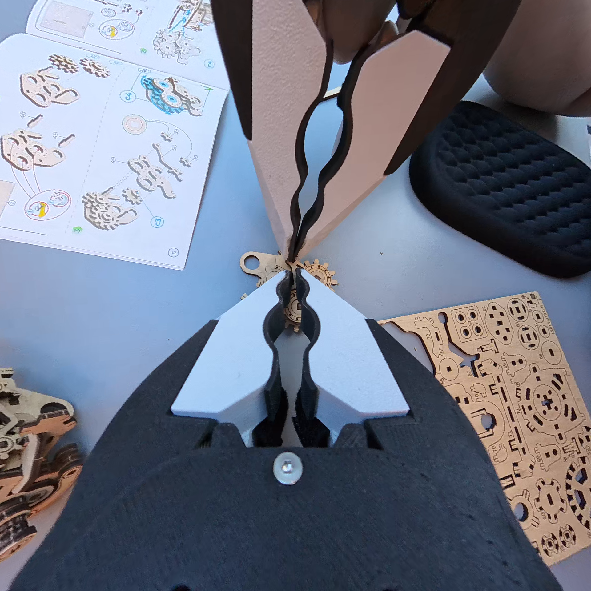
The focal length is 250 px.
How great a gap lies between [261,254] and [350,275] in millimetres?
65

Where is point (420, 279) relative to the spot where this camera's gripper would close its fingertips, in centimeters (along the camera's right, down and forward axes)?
(9.5, 0.3, 3.6)

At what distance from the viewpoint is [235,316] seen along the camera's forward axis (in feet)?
0.32

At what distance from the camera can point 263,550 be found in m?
0.04

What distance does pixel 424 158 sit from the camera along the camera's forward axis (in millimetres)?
201

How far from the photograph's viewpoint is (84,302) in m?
0.14

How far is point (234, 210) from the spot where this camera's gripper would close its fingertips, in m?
0.07

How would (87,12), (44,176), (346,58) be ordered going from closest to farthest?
(346,58) < (44,176) < (87,12)

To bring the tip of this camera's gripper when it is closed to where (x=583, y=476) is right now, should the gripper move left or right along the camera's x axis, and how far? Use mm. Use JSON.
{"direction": "right", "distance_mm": 202}

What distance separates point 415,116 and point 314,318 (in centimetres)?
8.3

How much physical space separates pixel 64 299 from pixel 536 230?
0.33 m

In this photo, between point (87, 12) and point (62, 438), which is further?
point (87, 12)

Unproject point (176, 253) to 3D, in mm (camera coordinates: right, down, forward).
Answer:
(-76, -27, 159)

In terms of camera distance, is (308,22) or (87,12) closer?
(308,22)

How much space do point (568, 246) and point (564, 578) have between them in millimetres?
226

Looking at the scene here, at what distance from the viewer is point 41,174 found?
6.06 inches

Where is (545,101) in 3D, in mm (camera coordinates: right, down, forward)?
(231, -179, 229)

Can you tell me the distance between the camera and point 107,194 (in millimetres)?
159

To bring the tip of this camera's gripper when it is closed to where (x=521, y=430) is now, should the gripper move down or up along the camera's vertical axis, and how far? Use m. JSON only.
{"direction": "down", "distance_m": 0.108}

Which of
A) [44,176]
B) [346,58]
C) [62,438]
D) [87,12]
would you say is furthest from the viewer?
[87,12]

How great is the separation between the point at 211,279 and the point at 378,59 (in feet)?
0.43

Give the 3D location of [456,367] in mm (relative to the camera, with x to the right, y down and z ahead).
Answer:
(113, 51, 174)

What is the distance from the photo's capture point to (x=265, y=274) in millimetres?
163

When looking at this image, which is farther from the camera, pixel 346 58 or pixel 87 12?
pixel 87 12

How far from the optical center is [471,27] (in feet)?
0.25

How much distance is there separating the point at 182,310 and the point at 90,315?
4.9cm

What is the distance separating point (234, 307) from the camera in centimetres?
10.3
